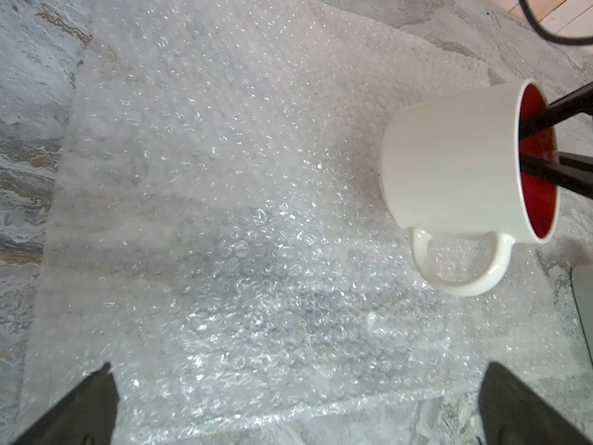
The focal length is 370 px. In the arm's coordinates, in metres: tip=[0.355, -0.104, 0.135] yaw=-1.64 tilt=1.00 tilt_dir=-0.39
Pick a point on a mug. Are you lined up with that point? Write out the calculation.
Mug: at (452, 159)
Going straight down, the gripper lands at: (195, 372)
Gap right in the image: about 0.108 m
Gap up in the image: about 0.097 m
Image right, in the arm's axes = (cos(yaw), sin(yaw)) = (cos(-1.64), sin(-1.64)) = (-0.069, -0.998)
Image up, in the arm's axes = (-sin(yaw), cos(yaw)) = (0.998, -0.069)
Move = gap right * image right + gap up * image up = 0.108 * (-0.069, -0.998) + 0.097 * (0.998, -0.069) = (0.089, -0.114) m
New position = tip + move = (0.355, -0.104) + (0.089, -0.114) = (0.444, -0.218) m
Distance to move = sqrt(0.089^2 + (-0.114)^2) = 0.145 m
Lined up (within 0.02 m)? 0.145 >= 0.02, so no
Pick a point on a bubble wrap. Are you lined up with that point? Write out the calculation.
Bubble wrap: at (223, 187)
Going straight down, the gripper lands at: (195, 372)
Gap right in the image: about 0.005 m
Gap up in the image: about 0.097 m
Image right, in the arm's axes = (cos(yaw), sin(yaw)) = (cos(-1.64), sin(-1.64)) = (-0.069, -0.998)
Image up, in the arm's axes = (-sin(yaw), cos(yaw)) = (0.998, -0.069)
Move = gap right * image right + gap up * image up = 0.005 * (-0.069, -0.998) + 0.097 * (0.998, -0.069) = (0.096, -0.012) m
New position = tip + move = (0.355, -0.104) + (0.096, -0.012) = (0.451, -0.116) m
Distance to move = sqrt(0.096^2 + (-0.012)^2) = 0.097 m
Lined up (within 0.02 m)? 0.097 >= 0.02, so no
